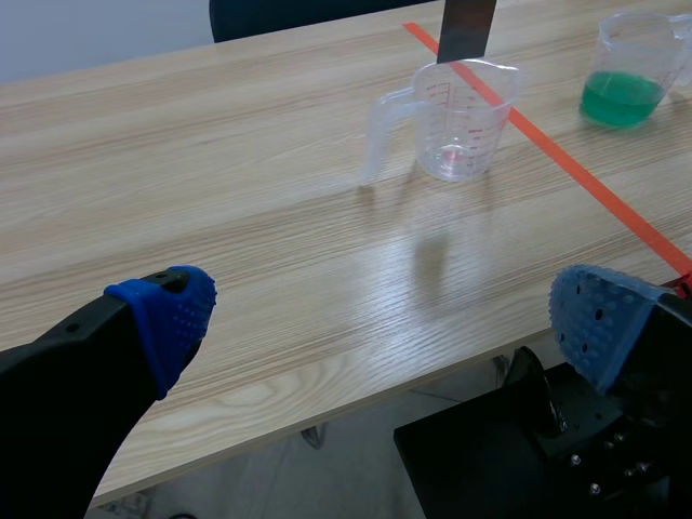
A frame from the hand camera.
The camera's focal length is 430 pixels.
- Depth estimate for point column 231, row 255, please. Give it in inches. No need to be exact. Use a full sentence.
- In camera coordinates, point column 231, row 255 has a depth of 14 inches.
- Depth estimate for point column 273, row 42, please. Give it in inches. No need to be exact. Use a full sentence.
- In camera coordinates, point column 273, row 42 has a depth of 25 inches.
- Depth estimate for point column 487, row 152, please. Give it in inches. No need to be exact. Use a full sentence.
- In camera coordinates, point column 487, row 152 has a depth of 15 inches.
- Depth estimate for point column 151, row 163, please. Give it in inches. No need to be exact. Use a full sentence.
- In camera coordinates, point column 151, row 163 has a depth of 18 inches.
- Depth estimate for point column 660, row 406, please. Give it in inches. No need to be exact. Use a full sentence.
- In camera coordinates, point column 660, row 406 has a depth of 3 inches.
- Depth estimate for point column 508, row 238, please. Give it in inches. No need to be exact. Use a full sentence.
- In camera coordinates, point column 508, row 238 has a depth of 14 inches.
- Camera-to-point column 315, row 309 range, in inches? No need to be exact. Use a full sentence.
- The camera sees point column 315, row 309 at a depth of 13 inches.
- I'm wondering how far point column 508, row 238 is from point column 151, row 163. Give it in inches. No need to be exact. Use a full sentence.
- The real-world distance between point column 151, row 163 and point column 508, row 238 is approximately 15 inches.
